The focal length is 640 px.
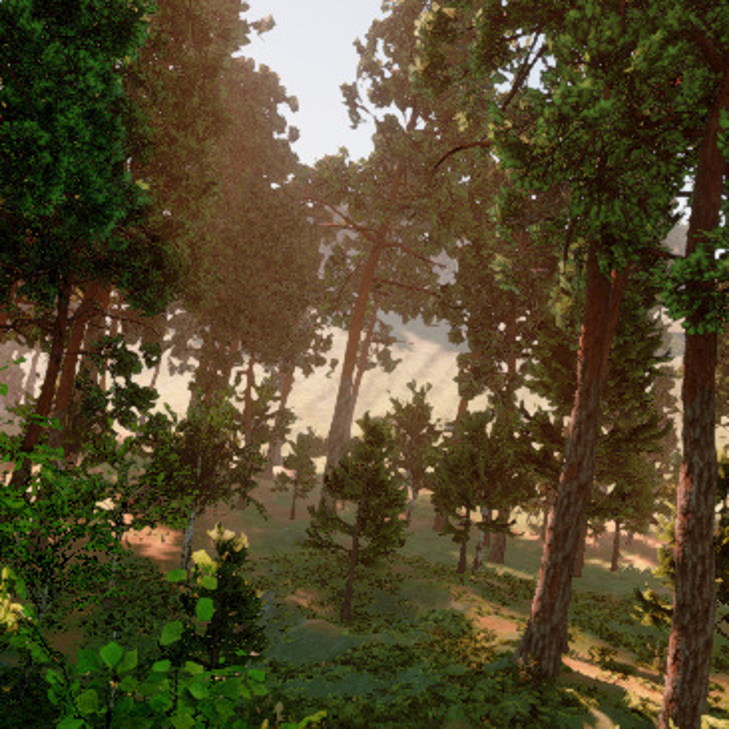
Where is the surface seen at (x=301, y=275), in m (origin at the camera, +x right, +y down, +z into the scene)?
(-4.76, -6.47, 49.44)

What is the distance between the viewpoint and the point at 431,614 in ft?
73.0

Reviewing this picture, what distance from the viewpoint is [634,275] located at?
22.9 metres

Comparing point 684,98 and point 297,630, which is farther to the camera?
point 297,630

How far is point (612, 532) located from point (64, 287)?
52.6 meters

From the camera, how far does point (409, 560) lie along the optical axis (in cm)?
3568

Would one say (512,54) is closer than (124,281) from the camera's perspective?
Yes

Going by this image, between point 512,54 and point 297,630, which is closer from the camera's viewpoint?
point 512,54

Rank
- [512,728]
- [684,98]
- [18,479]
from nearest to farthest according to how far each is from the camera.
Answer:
[512,728] → [684,98] → [18,479]

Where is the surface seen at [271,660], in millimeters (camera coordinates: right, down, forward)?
(-3296, 10618, 21853)

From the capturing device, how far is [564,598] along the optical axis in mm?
15236

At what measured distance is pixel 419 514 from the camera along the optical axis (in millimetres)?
57140

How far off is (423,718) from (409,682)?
168 inches

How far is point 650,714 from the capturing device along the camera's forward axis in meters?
13.6

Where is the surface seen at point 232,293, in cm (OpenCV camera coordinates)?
(-975, -494, 4773)

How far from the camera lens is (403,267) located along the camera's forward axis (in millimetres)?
64098

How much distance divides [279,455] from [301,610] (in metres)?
46.2

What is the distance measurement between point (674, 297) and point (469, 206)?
38474 mm

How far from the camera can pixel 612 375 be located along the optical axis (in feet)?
103

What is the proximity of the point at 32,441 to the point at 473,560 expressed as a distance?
28039 millimetres

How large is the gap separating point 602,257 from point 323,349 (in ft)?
152

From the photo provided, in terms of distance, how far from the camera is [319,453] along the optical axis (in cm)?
6655

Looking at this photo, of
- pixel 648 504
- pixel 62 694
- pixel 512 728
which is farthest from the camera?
pixel 648 504
